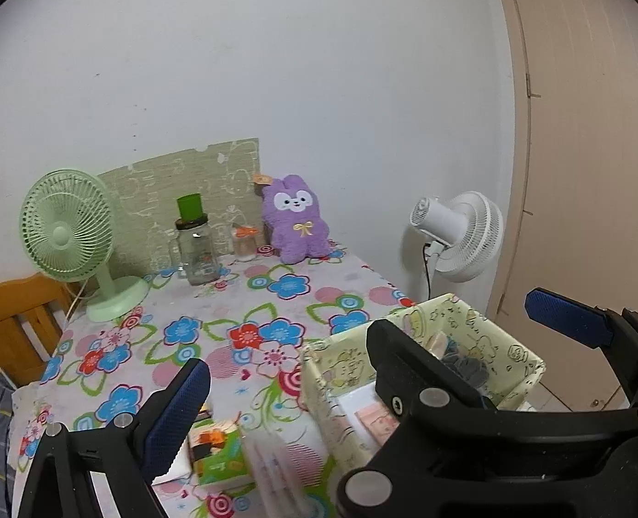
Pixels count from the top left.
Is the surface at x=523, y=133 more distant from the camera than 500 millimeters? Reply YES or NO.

YES

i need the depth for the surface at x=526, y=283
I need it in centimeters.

The depth is 101.5 centimeters.

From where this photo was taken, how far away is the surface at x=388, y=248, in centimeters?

91.5 centimeters or so.

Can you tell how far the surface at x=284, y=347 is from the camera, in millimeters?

About 387 millimeters from the camera.

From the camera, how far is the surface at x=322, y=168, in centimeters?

73.1 centimeters, roughly.

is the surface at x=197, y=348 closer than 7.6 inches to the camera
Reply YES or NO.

NO

